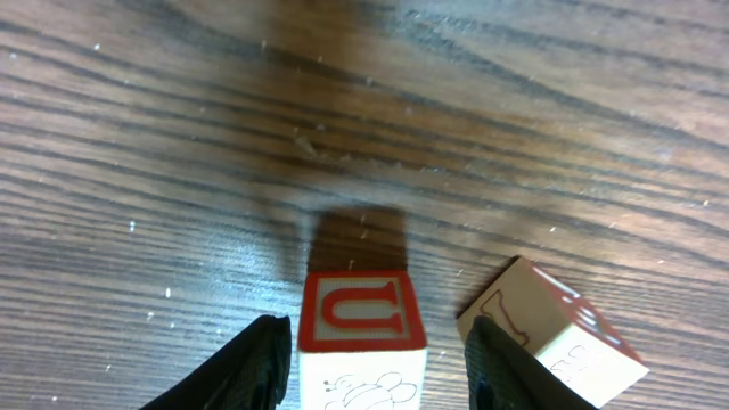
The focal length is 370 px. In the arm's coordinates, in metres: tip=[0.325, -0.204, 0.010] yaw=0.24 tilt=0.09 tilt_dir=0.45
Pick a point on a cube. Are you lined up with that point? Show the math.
Cube: pixel (362, 345)
Going straight down, the gripper lands at: (361, 336)
Offset right in the image ≈ -0.001 m
Offset up in the image ≈ 0.005 m (measured in the arm's xy plane; from this camera angle, the point appears below the landing spot)
Image right, in the arm's axes = (cos(yaw), sin(yaw)) = (cos(0.24), sin(0.24)) = (0.971, 0.238)
Image up, in the arm's axes = (-sin(yaw), cos(yaw)) = (-0.238, 0.971)
Move = offset right · image right + offset up · image up = -0.001 · (0.971, 0.238) + 0.005 · (-0.238, 0.971) = (-0.002, 0.005) m
Target = tip + move = (0.325, -0.204) + (-0.002, 0.005) = (0.323, -0.199) m
Distance to move = √((-0.002)² + 0.005²) = 0.005 m
Lined up (within 0.02 m)? 0.005 < 0.02, so yes
